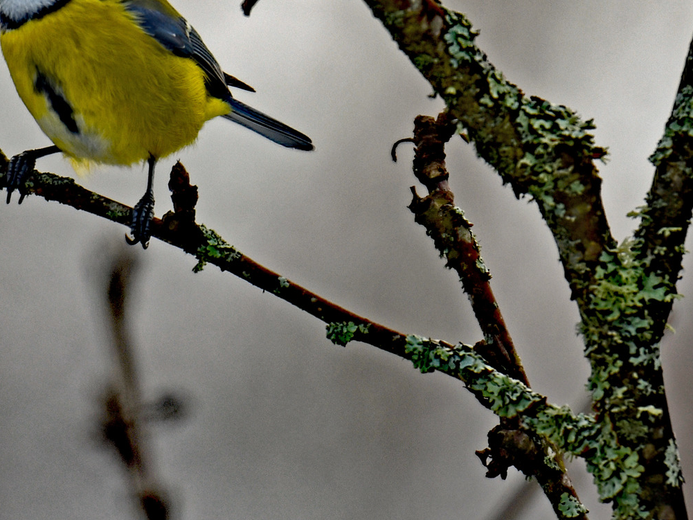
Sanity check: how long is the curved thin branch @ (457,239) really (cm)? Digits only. 8.7
